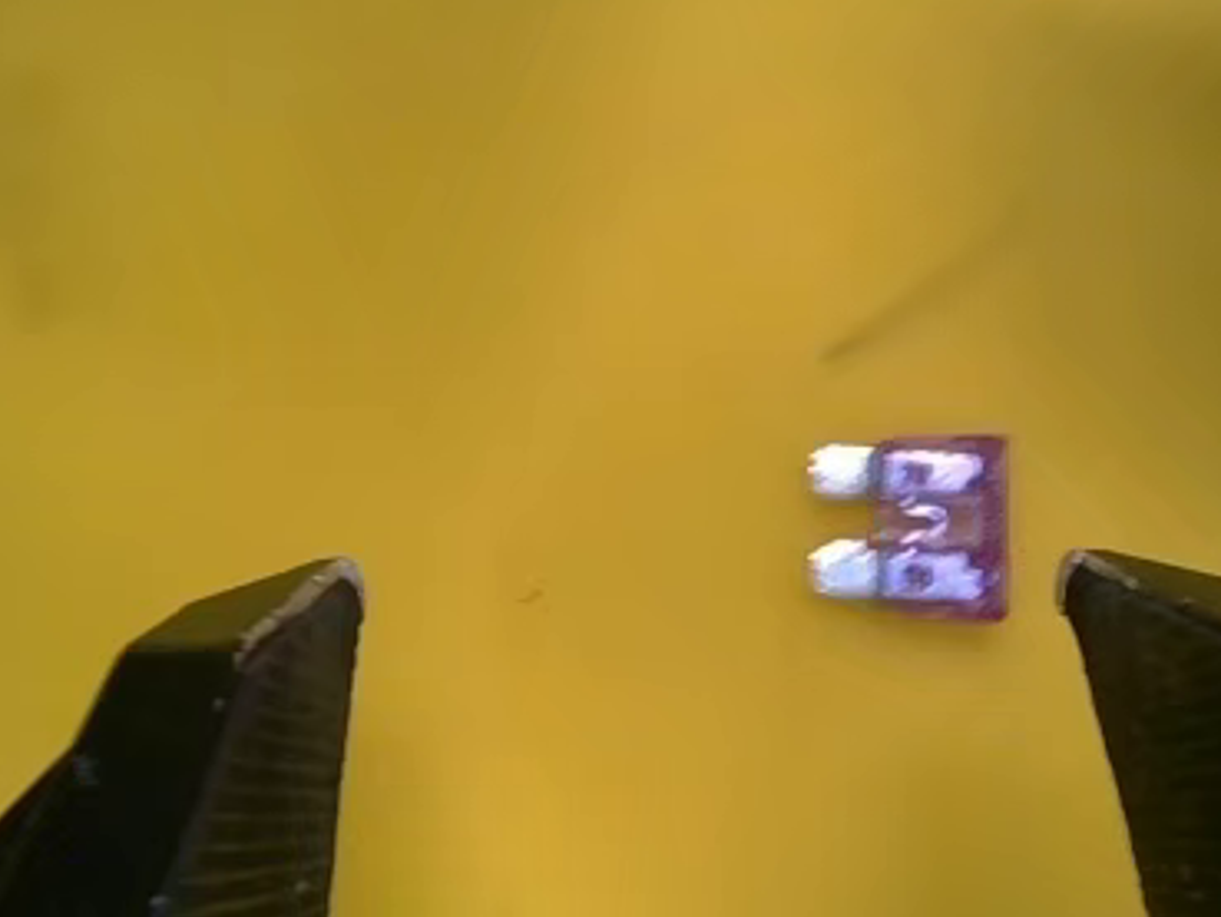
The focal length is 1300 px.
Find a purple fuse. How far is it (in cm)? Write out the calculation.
Location: (928, 528)
Endpoints: (908, 441), (908, 610)
Apparent span = 610 - 441 = 169 px
Physical span ≈ 1.7 cm
Distance = focal length · physical span / apparent span = 1300 · 1.7 / 169 = 13.1 cm
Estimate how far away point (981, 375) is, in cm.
13.4
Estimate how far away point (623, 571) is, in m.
0.125
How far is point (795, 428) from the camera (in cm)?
13.1
